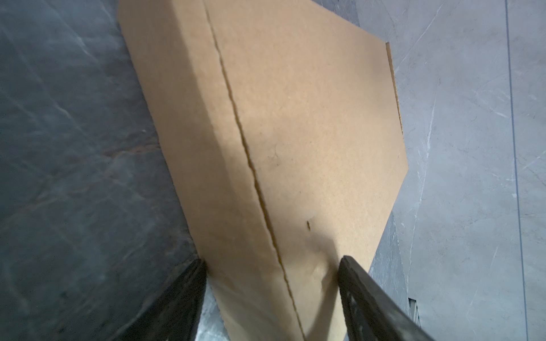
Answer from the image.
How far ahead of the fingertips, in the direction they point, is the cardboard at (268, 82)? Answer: About 0.7 centimeters along the axis.
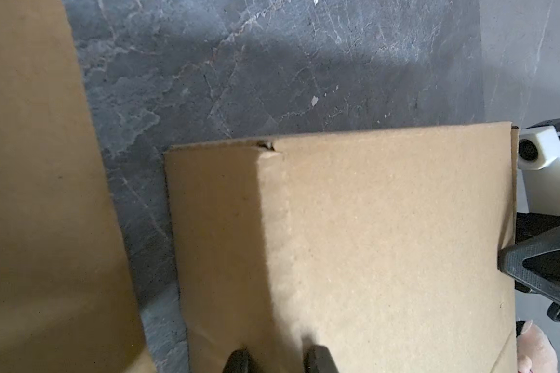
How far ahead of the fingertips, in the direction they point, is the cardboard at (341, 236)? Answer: About 2.5 centimeters along the axis.
